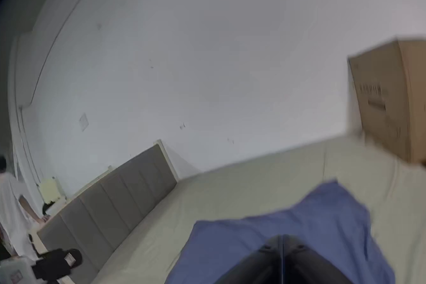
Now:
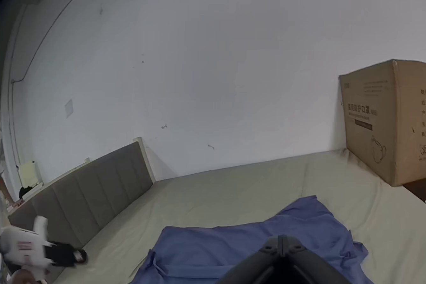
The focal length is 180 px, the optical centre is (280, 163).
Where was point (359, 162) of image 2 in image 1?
[376, 142]
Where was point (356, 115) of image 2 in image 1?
[368, 96]
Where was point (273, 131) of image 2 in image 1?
[289, 119]
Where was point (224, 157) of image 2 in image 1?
[244, 149]
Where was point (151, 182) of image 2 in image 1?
[175, 181]
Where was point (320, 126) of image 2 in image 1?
[334, 109]
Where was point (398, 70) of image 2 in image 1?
[404, 49]
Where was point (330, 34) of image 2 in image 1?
[334, 18]
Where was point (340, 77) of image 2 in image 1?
[349, 59]
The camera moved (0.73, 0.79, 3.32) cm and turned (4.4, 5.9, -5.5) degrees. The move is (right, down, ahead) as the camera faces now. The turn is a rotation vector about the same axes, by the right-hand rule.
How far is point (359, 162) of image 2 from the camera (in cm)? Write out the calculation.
In image 1: (376, 142)
Lens distortion: too large to triangulate
Estimated depth ≈ 92.4 cm
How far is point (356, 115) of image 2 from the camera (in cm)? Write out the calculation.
In image 1: (368, 96)
Lens distortion: too large to triangulate
Estimated depth ≈ 93.9 cm
